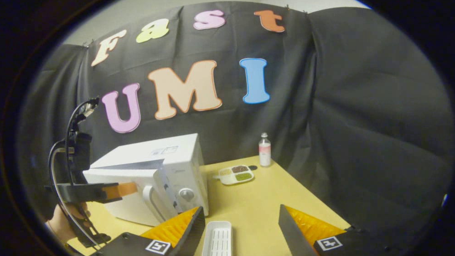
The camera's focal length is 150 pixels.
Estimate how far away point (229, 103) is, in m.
0.760
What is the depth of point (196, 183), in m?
0.387
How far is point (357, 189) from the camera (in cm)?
58.1
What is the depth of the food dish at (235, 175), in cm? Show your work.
Actual size: about 17.0 cm
Opposite edges: (218, 178), (252, 171)
Size in the image = sqrt((252 - 218)^2 + (178 - 171)^2) = 35 px
Distance from the camera = focal length * actual size / size in the image = 150 * 17.0 / 35 = 72.9 cm
